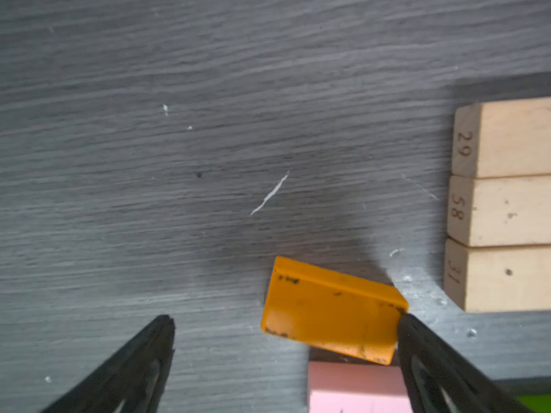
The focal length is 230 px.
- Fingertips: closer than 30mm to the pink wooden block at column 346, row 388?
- no
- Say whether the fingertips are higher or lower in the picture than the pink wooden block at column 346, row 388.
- higher
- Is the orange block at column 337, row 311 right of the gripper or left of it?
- right
